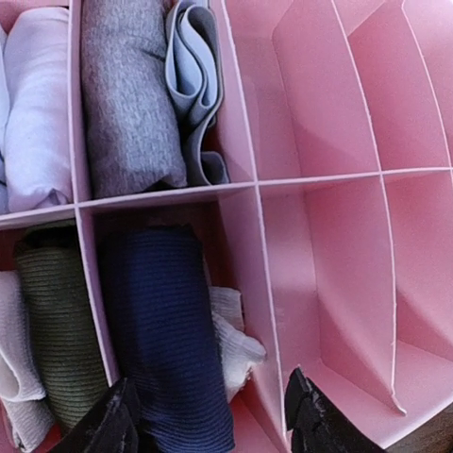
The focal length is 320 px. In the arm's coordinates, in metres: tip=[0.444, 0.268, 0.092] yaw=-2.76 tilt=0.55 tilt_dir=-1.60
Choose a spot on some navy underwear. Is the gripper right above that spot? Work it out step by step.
Navy underwear: pixel (161, 340)
Going straight down, the gripper lands at: (202, 376)
Error right in the image ≈ -0.013 m
Error up in the image ≈ 0.015 m
Image right, in the arm's axes = (cos(yaw), sin(yaw)) = (cos(-2.76), sin(-2.76)) = (-0.928, -0.372)
Image up, in the arm's axes = (-sin(yaw), cos(yaw)) = (0.372, -0.928)
Move = error right × image right + error up × image up = -0.013 × (-0.928, -0.372) + 0.015 × (0.372, -0.928) = (0.018, -0.009) m
Target = tip + move = (0.444, 0.268) + (0.018, -0.009) = (0.462, 0.259) m
Length of the move = √(0.018² + (-0.009)²) = 0.02012 m
Lined up (within 0.02 m)? 0.02012 ≥ 0.02, so no
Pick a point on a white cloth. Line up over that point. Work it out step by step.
White cloth: pixel (25, 124)
Going straight down, the gripper lands at: (202, 376)
Error right in the image ≈ -0.064 m
Error up in the image ≈ 0.093 m
Image right, in the arm's axes = (cos(yaw), sin(yaw)) = (cos(-2.76), sin(-2.76)) = (-0.928, -0.372)
Image up, in the arm's axes = (-sin(yaw), cos(yaw)) = (0.372, -0.928)
Move = error right × image right + error up × image up = -0.064 × (-0.928, -0.372) + 0.093 × (0.372, -0.928) = (0.094, -0.062) m
Target = tip + move = (0.444, 0.268) + (0.094, -0.062) = (0.538, 0.206) m
Length of the move = √(0.094² + (-0.062)²) = 0.113 m
Already lined up (within 0.02 m)? 0.113 ≥ 0.02, so no
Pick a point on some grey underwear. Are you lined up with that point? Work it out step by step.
Grey underwear: pixel (128, 104)
Going straight down, the gripper lands at: (202, 376)
Error right in the image ≈ -0.026 m
Error up in the image ≈ 0.101 m
Image right, in the arm's axes = (cos(yaw), sin(yaw)) = (cos(-2.76), sin(-2.76)) = (-0.928, -0.372)
Image up, in the arm's axes = (-sin(yaw), cos(yaw)) = (0.372, -0.928)
Move = error right × image right + error up × image up = -0.026 × (-0.928, -0.372) + 0.101 × (0.372, -0.928) = (0.062, -0.084) m
Target = tip + move = (0.444, 0.268) + (0.062, -0.084) = (0.506, 0.184) m
Length of the move = √(0.062² + (-0.084)²) = 0.104 m
Lined up (within 0.02 m)? 0.104 ≥ 0.02, so no
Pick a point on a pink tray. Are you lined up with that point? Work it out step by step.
Pink tray: pixel (355, 190)
Going straight down, the gripper lands at: (202, 376)
Error right in the image ≈ 0.078 m
Error up in the image ≈ 0.074 m
Image right, in the arm's axes = (cos(yaw), sin(yaw)) = (cos(-2.76), sin(-2.76)) = (-0.928, -0.372)
Image up, in the arm's axes = (-sin(yaw), cos(yaw)) = (0.372, -0.928)
Move = error right × image right + error up × image up = 0.078 × (-0.928, -0.372) + 0.074 × (0.372, -0.928) = (-0.045, -0.098) m
Target = tip + move = (0.444, 0.268) + (-0.045, -0.098) = (0.399, 0.170) m
Length of the move = √((-0.045)² + (-0.098)²) = 0.108 m
Lined up (within 0.02 m)? 0.108 ≥ 0.02, so no
